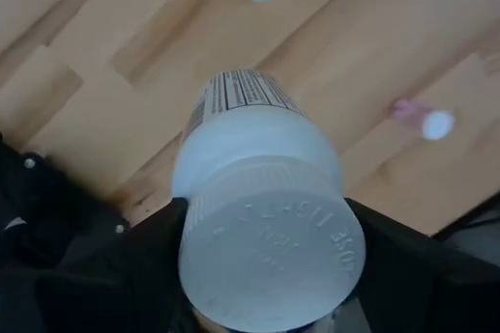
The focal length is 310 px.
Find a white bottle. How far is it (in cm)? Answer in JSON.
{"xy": [272, 256], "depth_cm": 8.1}
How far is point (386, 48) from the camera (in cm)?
30.6
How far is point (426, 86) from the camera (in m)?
0.328
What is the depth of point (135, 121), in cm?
30.6
